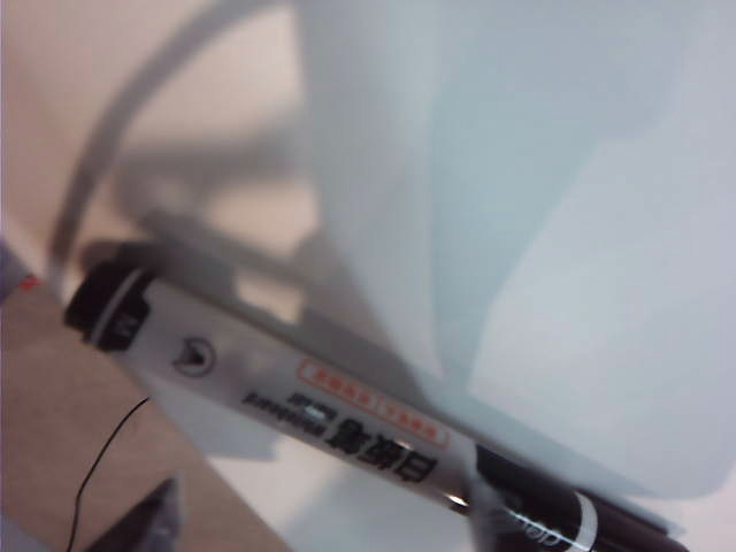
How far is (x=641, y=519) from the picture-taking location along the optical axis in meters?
0.129

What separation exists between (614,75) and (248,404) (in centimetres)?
8.0

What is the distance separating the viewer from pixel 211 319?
0.097 m

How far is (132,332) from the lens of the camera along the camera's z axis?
92mm

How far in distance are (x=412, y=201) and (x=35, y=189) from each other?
6.6 cm

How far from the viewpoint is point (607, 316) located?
92 millimetres

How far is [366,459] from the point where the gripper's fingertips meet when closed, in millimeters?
10

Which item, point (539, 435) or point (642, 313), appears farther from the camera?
point (539, 435)

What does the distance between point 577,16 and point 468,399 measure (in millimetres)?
73

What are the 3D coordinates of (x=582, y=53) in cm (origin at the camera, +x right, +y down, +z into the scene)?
(2.6, -2.8, 6.7)

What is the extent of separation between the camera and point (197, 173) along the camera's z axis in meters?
0.085

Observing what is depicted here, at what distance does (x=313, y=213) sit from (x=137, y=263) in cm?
3.8

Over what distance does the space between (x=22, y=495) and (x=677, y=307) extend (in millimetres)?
1330

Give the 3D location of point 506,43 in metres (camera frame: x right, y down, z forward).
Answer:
(0.017, -0.030, 0.067)

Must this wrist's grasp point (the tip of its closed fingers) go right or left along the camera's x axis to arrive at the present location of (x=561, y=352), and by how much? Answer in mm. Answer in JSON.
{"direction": "right", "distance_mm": 44}

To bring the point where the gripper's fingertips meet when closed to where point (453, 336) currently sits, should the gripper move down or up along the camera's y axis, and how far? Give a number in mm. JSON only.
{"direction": "up", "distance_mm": 25}

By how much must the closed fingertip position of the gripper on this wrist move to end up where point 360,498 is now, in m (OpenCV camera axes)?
(0.005, 0.022, 0.043)

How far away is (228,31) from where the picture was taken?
0.071 m

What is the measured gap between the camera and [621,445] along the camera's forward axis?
112mm

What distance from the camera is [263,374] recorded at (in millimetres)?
97

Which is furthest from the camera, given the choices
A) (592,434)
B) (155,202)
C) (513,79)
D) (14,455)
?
(14,455)

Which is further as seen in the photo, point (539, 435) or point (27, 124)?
point (539, 435)

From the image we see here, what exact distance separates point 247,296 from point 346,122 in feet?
0.137

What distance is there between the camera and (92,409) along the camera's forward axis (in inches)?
34.60

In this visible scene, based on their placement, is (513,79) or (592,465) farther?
(592,465)

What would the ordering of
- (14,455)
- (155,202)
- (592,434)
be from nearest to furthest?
(155,202) < (592,434) < (14,455)

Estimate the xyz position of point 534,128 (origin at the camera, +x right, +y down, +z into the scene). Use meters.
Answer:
(0.022, -0.020, 0.074)
